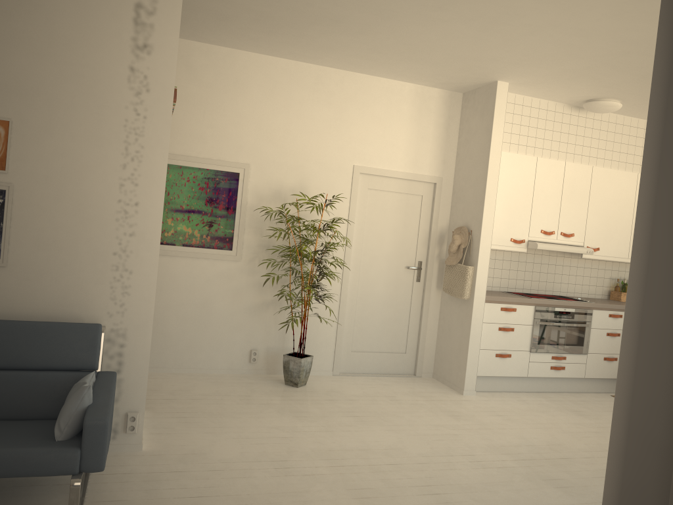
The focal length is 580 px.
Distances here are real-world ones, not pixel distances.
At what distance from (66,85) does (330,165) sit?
8.90ft

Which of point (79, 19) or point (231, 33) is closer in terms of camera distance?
point (79, 19)

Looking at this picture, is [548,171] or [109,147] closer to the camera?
[109,147]

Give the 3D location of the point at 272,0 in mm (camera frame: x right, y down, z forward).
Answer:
(-434, -1673, 3947)

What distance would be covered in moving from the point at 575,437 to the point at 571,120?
10.3 ft

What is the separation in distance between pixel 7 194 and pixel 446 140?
4041mm

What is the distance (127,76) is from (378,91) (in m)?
2.86

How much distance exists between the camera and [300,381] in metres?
5.08

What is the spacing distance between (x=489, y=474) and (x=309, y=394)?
177cm

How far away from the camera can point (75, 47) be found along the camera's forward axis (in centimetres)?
317

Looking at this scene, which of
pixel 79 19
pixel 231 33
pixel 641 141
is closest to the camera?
pixel 79 19

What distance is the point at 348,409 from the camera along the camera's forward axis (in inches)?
182

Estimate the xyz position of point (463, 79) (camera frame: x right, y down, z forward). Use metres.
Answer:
(1.18, -1.56, 5.39)

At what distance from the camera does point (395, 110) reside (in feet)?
18.6

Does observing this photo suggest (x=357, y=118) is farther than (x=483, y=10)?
Yes

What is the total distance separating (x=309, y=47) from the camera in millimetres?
4890

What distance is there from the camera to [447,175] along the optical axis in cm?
588

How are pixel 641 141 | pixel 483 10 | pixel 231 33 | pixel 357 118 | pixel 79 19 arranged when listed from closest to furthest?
1. pixel 79 19
2. pixel 483 10
3. pixel 231 33
4. pixel 357 118
5. pixel 641 141

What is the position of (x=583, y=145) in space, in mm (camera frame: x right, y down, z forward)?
(2532, -1052, 5979)

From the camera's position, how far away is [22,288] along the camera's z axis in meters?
3.17

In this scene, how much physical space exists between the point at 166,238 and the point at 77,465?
2.85 metres

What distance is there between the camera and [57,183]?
3.19 m

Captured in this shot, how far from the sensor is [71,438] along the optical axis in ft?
8.38
